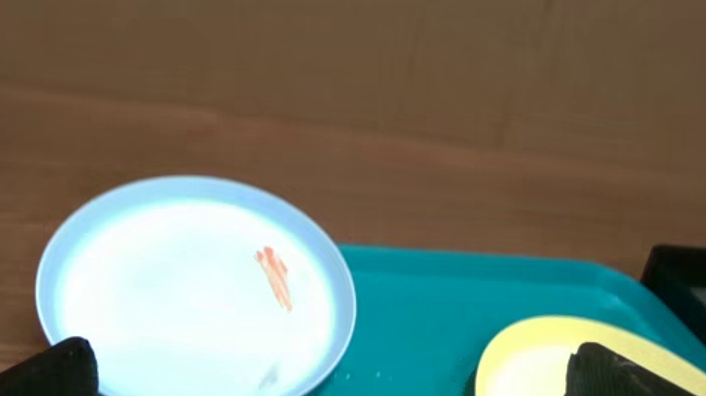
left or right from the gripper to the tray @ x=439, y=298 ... right
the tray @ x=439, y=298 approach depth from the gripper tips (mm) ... 223
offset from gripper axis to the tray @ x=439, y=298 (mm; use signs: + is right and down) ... 80, 160
